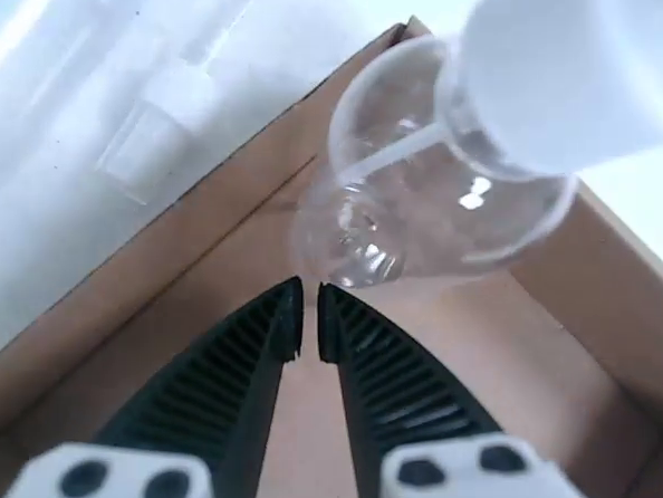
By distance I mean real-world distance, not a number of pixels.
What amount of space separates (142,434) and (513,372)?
0.429 feet

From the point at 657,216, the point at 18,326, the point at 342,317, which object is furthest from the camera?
the point at 657,216

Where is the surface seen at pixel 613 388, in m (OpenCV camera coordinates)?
(0.100, 0.049, 0.177)

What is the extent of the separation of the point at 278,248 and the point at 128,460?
104mm

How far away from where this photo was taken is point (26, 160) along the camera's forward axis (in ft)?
0.565

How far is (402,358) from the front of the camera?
0.344ft

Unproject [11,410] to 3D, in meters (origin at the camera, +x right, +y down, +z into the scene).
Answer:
(-0.092, 0.046, 0.147)

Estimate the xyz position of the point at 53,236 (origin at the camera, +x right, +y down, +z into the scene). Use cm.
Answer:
(-9.0, -0.4, 16.6)

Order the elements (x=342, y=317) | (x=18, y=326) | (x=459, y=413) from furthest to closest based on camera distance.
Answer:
1. (x=18, y=326)
2. (x=342, y=317)
3. (x=459, y=413)

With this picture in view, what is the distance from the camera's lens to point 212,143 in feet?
0.601

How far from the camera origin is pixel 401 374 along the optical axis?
0.330ft

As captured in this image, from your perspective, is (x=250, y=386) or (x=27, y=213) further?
(x=27, y=213)

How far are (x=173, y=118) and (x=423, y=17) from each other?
4.43 inches

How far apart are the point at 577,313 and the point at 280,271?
100 mm

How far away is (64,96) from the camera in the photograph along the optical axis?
0.181 metres

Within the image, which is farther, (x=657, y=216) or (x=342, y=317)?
(x=657, y=216)

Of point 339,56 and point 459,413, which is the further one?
point 339,56

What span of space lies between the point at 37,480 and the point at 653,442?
188mm

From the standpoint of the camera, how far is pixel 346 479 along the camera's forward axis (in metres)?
0.159

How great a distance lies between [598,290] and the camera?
148 mm

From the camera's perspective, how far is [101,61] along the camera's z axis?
0.186 metres

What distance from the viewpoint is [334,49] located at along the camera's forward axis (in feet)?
0.663

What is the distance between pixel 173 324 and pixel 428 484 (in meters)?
0.110
